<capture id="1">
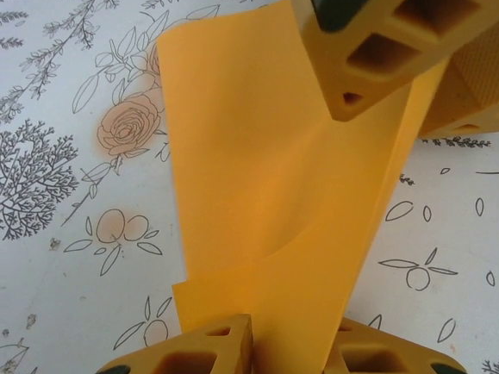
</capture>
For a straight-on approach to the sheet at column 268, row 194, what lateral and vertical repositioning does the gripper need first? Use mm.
left 4 millimeters and up 26 millimeters

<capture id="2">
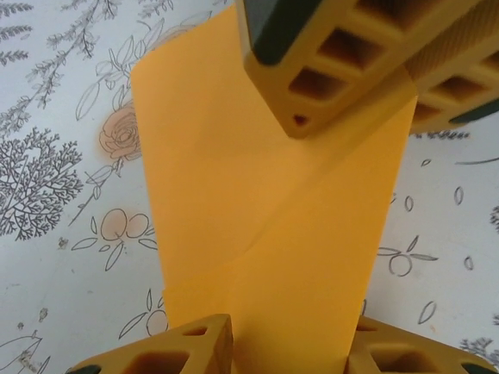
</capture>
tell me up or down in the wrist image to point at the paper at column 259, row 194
up

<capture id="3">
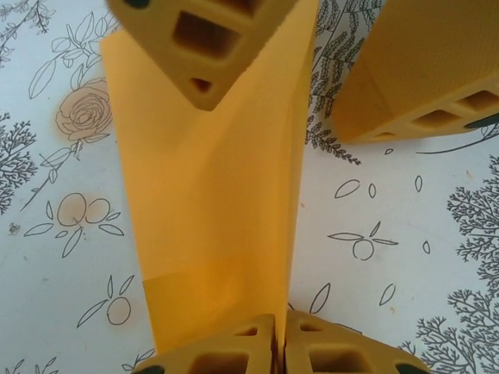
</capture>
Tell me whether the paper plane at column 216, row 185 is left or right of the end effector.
left

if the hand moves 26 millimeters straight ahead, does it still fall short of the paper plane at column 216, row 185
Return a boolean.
true

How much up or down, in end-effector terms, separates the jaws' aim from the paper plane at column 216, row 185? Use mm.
up 27 millimeters

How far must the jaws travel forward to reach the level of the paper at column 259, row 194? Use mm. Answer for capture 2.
27 millimeters

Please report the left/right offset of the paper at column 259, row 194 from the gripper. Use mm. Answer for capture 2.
left 6 millimeters

